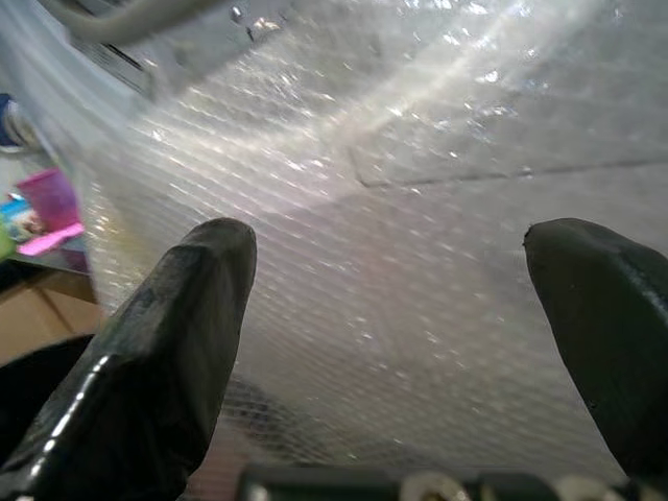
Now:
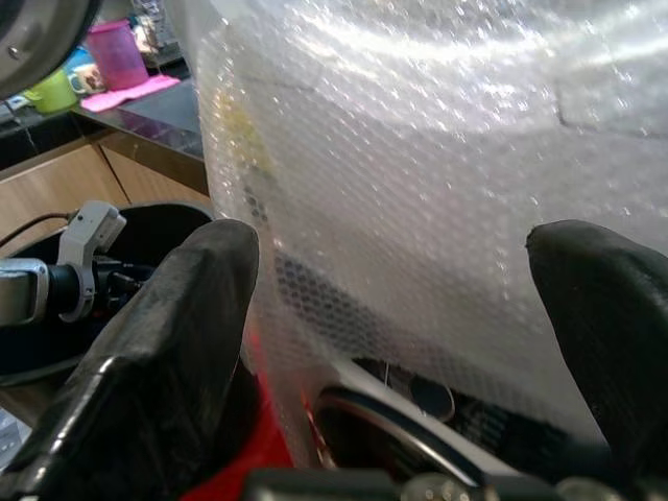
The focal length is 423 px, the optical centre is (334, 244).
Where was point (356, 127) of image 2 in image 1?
hidden
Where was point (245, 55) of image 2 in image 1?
[110, 178]
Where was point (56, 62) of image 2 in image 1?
out of view
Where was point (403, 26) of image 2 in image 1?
[218, 126]
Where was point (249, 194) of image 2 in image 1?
hidden
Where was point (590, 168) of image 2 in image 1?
[397, 221]
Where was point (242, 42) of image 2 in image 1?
[103, 166]
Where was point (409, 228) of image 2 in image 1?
[280, 313]
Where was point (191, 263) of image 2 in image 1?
on the gripper
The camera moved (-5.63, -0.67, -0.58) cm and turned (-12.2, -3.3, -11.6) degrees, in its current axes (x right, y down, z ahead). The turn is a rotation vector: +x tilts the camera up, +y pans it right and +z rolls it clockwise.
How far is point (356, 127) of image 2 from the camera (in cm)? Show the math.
Match in image 1: hidden, so can't triangulate
Depth ≈ 21.7 cm
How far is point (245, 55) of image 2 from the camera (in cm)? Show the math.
Match in image 1: (110, 178)
Lens distortion: small
With the camera's turn undone = (110, 178) rotated by (12.2, 3.3, 11.6) degrees = (154, 41)
Shift in x = 154 - 245 = -91 px
Pixels from centre = 154 - 334 = -180 px
Depth = (focal length * move right - pixels from centre * move ahead) / shift = (423 * (-5.63) - (-180) * (-0.58)) / (-91) = (-2381.49 - 104.4) / (-91) = -2485.89 / (-91) = 27.3 cm
